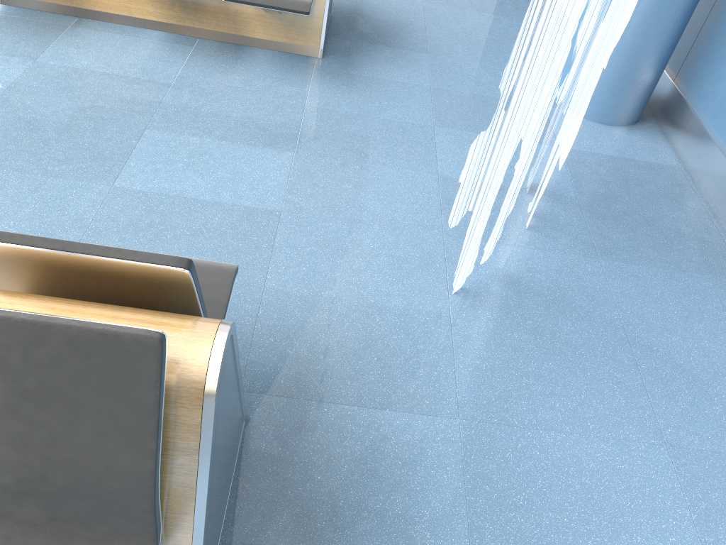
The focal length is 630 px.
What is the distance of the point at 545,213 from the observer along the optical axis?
311 cm

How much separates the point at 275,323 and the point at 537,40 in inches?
50.7

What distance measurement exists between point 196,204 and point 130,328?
5.74ft

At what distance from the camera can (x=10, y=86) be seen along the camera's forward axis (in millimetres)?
3184

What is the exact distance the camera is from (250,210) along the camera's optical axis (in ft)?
9.07

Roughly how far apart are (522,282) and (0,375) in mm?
2085

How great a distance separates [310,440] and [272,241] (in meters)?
0.96

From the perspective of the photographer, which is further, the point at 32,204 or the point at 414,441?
the point at 32,204

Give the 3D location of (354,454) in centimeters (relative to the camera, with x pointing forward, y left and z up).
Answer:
(197, 3, -57)

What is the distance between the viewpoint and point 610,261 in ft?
9.53

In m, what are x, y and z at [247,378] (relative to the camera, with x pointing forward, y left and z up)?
(2.11, 0.39, -0.36)

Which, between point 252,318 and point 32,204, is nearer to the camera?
point 252,318

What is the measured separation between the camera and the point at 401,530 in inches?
71.3

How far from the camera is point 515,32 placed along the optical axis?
487 cm

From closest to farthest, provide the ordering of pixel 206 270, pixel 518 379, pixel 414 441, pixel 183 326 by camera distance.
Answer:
pixel 183 326 → pixel 206 270 → pixel 414 441 → pixel 518 379

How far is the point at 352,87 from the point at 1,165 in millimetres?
1935

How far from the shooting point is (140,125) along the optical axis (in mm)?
3115

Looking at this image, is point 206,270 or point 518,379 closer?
point 206,270

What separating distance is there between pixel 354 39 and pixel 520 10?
177 centimetres

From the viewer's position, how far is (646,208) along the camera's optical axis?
130 inches

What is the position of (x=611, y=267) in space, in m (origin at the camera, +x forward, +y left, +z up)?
(2.87, -1.14, 0.02)

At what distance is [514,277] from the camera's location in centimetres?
272

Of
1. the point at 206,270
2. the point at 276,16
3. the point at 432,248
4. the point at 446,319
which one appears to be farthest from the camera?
the point at 276,16
